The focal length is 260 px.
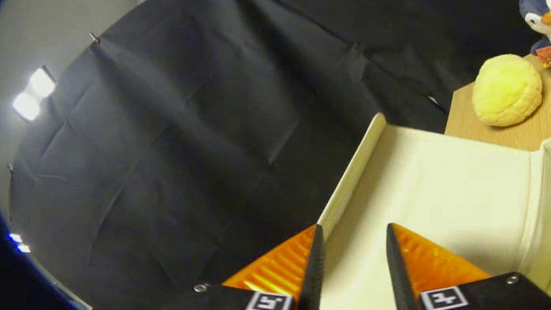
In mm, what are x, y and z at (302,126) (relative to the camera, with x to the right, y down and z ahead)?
(87, -107, 846)

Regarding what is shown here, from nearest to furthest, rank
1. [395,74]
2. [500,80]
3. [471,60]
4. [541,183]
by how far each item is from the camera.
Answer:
[541,183]
[500,80]
[471,60]
[395,74]

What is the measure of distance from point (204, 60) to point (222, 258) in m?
0.71

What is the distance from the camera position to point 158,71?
77.0 centimetres

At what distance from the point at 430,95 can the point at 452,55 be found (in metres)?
0.25

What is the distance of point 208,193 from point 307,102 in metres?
0.47

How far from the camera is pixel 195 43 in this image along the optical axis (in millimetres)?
830

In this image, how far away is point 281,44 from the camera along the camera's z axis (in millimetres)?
932

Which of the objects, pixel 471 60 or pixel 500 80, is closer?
pixel 500 80

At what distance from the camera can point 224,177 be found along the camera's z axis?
2.436 feet

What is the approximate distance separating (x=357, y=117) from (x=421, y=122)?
27.9cm

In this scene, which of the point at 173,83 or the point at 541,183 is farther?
the point at 173,83

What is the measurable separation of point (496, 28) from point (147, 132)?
1088 millimetres

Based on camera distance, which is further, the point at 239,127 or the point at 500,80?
the point at 239,127

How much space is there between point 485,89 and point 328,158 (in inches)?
21.65

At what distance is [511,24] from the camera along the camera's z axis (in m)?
0.39

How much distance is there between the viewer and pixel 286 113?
844mm

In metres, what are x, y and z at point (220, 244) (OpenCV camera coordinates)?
(-0.169, 0.289, 0.684)

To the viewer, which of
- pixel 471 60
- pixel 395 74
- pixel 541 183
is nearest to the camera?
pixel 541 183

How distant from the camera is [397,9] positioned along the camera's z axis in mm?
636

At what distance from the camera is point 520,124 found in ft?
1.13

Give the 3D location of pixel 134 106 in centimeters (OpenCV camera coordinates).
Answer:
(-45.9, -15.0, 72.2)

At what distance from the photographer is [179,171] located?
71.2cm
